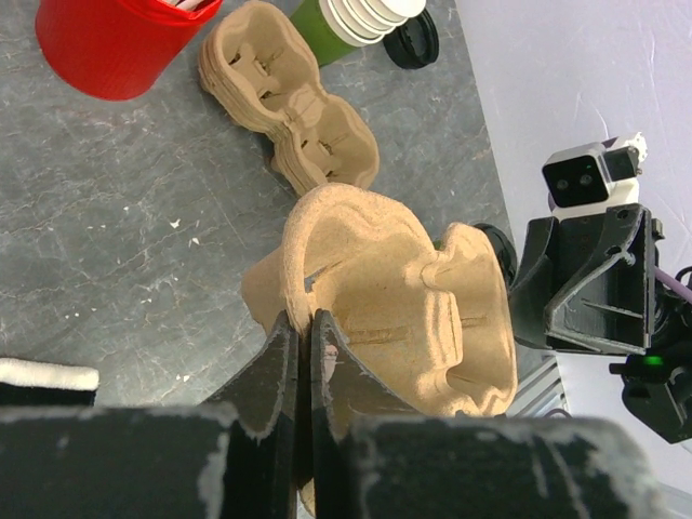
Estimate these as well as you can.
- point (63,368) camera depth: 0.34 metres.
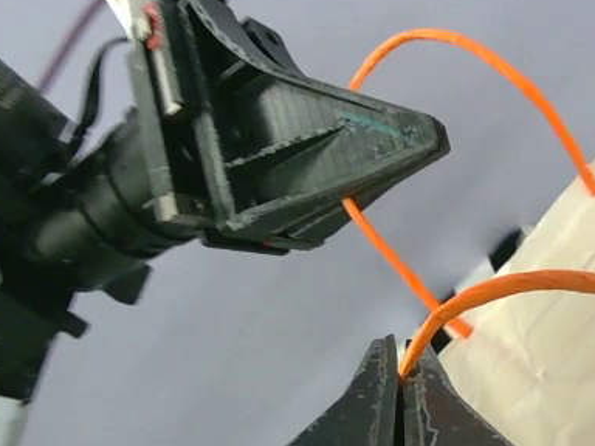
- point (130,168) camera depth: 0.29 metres.
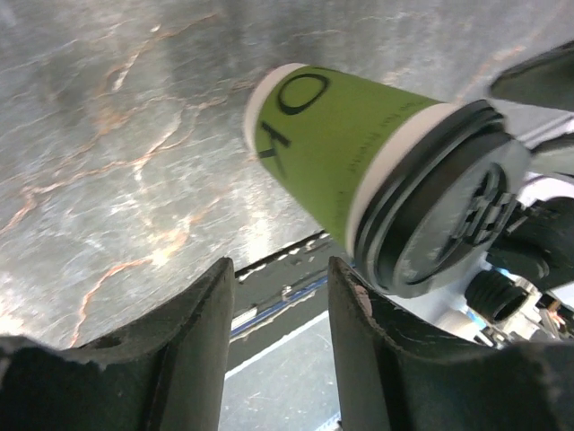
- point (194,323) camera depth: 0.08 metres.
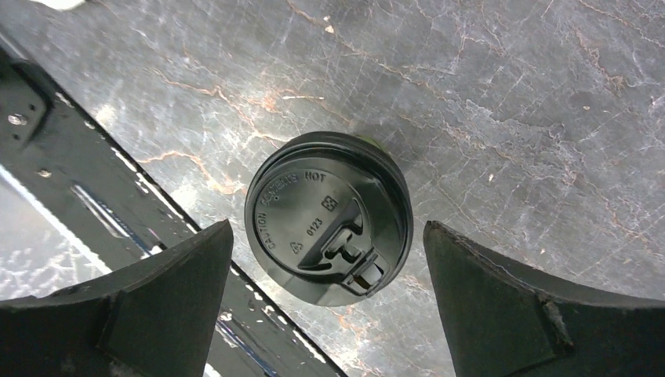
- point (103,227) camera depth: 0.34 metres.
